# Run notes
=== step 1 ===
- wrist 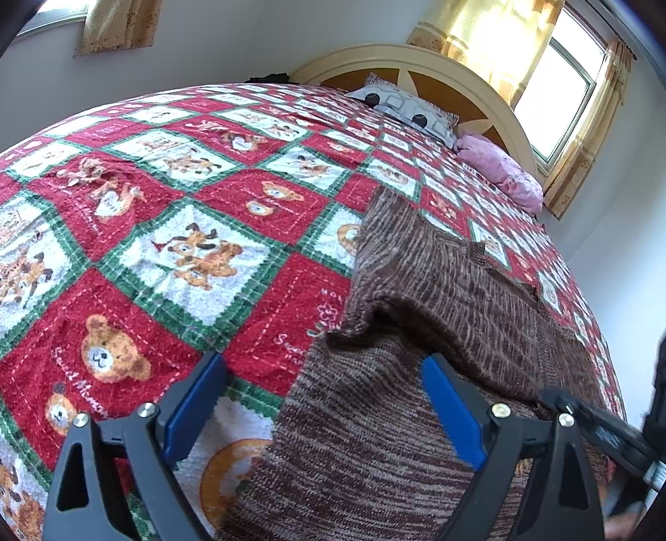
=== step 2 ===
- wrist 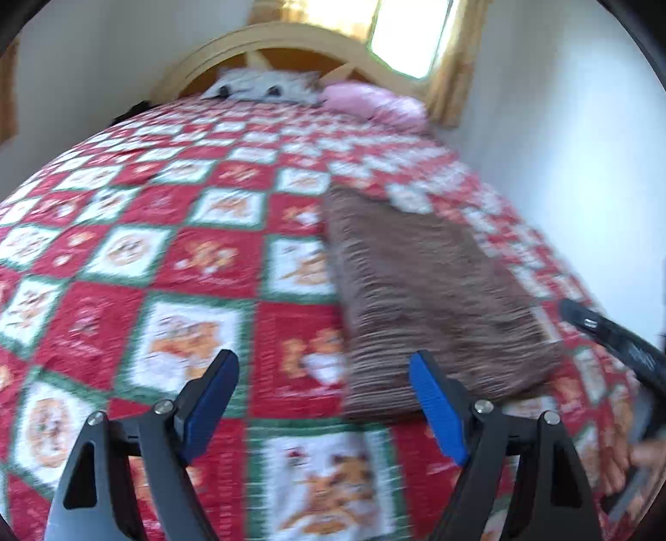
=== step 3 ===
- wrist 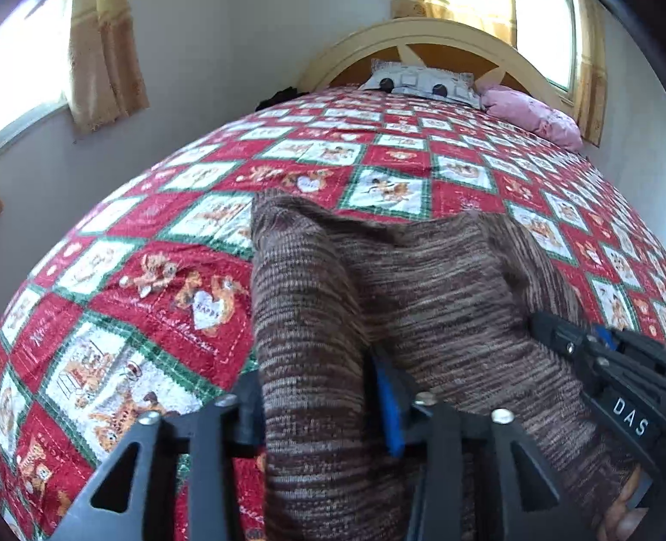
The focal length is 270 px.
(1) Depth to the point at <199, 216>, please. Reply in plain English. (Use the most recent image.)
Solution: Relative to the camera, the point at <199, 216> sits at a depth of 22.4 centimetres.
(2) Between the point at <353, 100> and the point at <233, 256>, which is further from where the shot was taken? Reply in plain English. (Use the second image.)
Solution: As for the point at <233, 256> and the point at <353, 100>, the farther away is the point at <353, 100>.
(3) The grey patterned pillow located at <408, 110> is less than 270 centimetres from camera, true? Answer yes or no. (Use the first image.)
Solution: yes
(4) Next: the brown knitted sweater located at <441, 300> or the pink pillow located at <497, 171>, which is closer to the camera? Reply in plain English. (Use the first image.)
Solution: Looking at the brown knitted sweater located at <441, 300> and the pink pillow located at <497, 171>, what sits nearer the lens is the brown knitted sweater.
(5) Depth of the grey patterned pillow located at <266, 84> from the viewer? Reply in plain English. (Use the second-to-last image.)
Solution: The camera is separated from the grey patterned pillow located at <266, 84> by 108.7 centimetres.
